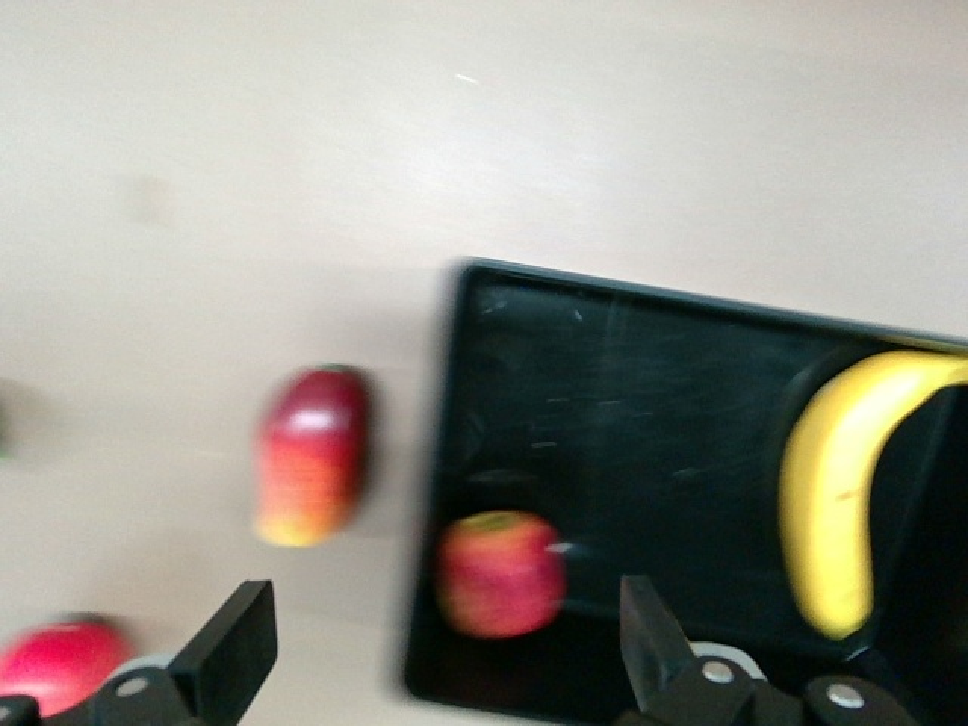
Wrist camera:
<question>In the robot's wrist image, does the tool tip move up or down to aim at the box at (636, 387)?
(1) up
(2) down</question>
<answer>1</answer>
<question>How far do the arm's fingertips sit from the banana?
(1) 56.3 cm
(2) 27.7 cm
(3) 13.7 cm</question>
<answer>2</answer>
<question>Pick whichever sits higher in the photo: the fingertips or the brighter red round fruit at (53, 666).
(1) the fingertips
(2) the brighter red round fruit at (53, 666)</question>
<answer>1</answer>
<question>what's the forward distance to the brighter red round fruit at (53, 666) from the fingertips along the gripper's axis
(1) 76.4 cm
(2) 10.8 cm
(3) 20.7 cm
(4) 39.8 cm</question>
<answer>3</answer>
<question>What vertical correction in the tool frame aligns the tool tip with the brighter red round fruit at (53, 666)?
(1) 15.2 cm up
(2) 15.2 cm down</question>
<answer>2</answer>
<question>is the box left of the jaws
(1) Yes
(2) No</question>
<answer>2</answer>
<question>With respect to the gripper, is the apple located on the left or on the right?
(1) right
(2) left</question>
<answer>1</answer>
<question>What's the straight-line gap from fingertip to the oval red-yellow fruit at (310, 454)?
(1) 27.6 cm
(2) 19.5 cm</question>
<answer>2</answer>
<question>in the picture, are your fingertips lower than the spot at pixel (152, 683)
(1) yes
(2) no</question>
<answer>2</answer>
